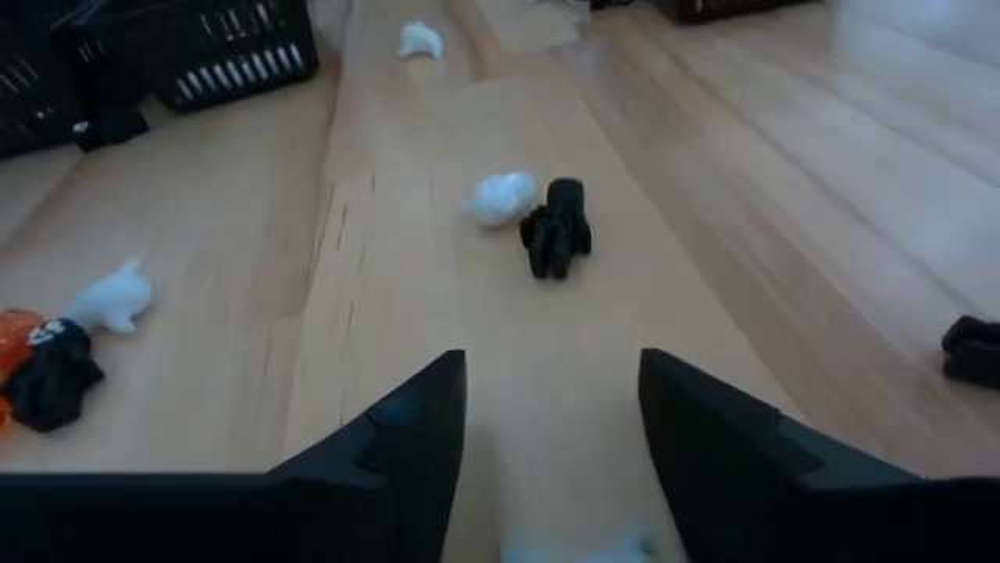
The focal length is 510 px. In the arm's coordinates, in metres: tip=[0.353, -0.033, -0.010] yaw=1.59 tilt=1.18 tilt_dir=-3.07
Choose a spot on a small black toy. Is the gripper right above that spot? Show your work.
Small black toy: pixel (553, 227)
Where the gripper would land: (555, 401)
Offset right in the image ≈ 0.004 m
Offset up in the image ≈ 0.049 m
Image right, in the arm's axes = (cos(yaw), sin(yaw)) = (cos(1.59), sin(1.59)) = (-0.019, 1.000)
Image up, in the arm's axes = (-sin(yaw), cos(yaw)) = (-1.000, -0.019)
Move = offset right * image right + offset up * image up = 0.004 * (-0.019, 1.000) + 0.049 * (-1.000, -0.019) = (-0.049, 0.003) m
New position = tip + move = (0.353, -0.033) + (-0.049, 0.003) = (0.304, -0.030) m
Length of the move = sqrt((-0.049)^2 + 0.003^2) = 0.049 m
Lined up (within 0.02 m)? 0.049 >= 0.02, so no
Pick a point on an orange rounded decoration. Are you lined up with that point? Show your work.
Orange rounded decoration: pixel (22, 321)
Where the gripper would land: (555, 401)
Offset right in the image ≈ -0.154 m
Offset up in the image ≈ 0.035 m
Image right, in the arm's axes = (cos(yaw), sin(yaw)) = (cos(1.59), sin(1.59)) = (-0.019, 1.000)
Image up, in the arm's axes = (-sin(yaw), cos(yaw)) = (-1.000, -0.019)
Move = offset right * image right + offset up * image up = -0.154 * (-0.019, 1.000) + 0.035 * (-1.000, -0.019) = (-0.032, -0.155) m
New position = tip + move = (0.353, -0.033) + (-0.032, -0.155) = (0.321, -0.188) m
Length of the move = sqrt((-0.032)^2 + (-0.155)^2) = 0.158 m
Lined up (within 0.02 m)? 0.158 >= 0.02, so no
